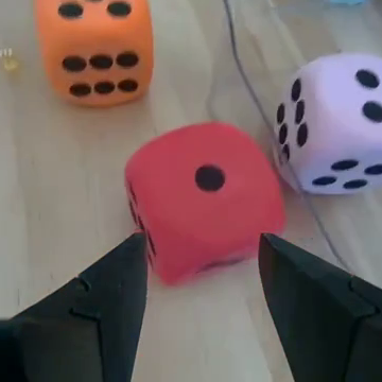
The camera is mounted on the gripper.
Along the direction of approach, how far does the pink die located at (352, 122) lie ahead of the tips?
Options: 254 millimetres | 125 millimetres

125 millimetres

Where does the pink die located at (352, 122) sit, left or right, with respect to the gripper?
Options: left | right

right

